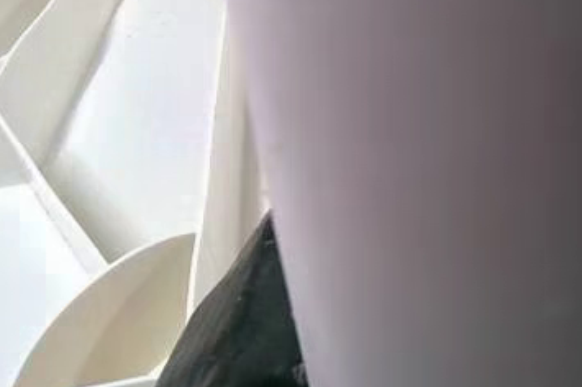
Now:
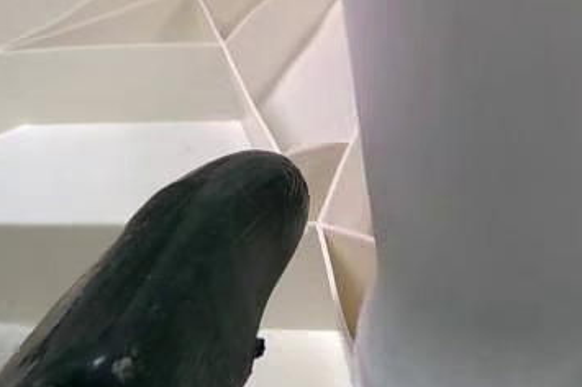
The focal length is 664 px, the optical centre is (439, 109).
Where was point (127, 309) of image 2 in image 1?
on the gripper
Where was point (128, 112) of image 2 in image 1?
out of view
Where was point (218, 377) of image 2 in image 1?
on the gripper
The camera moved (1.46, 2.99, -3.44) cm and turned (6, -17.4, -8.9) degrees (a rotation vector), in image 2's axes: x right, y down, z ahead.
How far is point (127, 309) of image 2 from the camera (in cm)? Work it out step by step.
In image 1: it moves with the camera, so can't triangulate
Depth by eye ≈ 6.0 cm
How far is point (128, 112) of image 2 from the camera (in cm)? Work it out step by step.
In image 1: out of view, so can't triangulate
Depth by eye ≈ 25.2 cm
